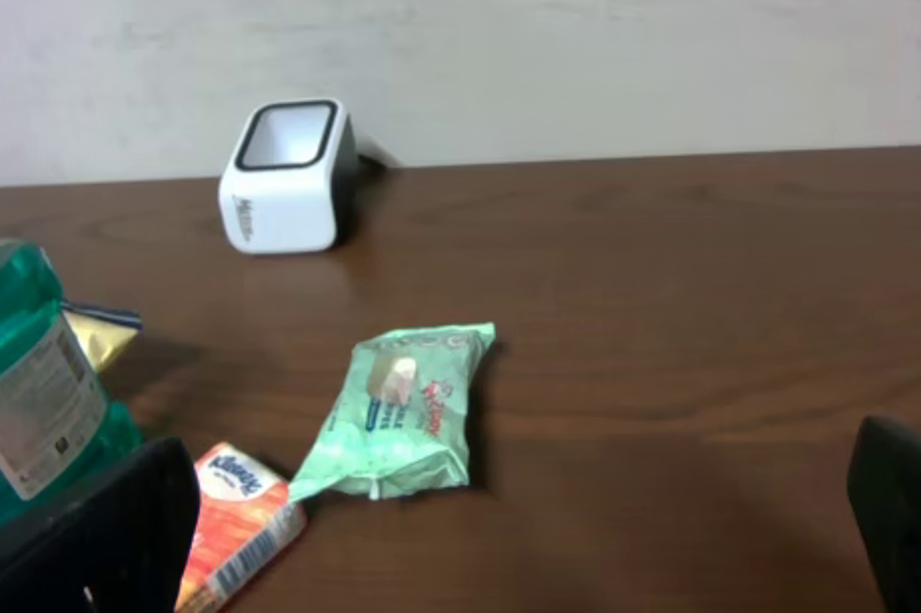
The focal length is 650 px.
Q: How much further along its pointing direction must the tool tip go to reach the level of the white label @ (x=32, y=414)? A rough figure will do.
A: 14 centimeters
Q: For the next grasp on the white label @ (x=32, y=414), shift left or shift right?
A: left
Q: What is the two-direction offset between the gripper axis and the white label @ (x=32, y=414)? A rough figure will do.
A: left: 20 centimeters and down: 10 centimeters
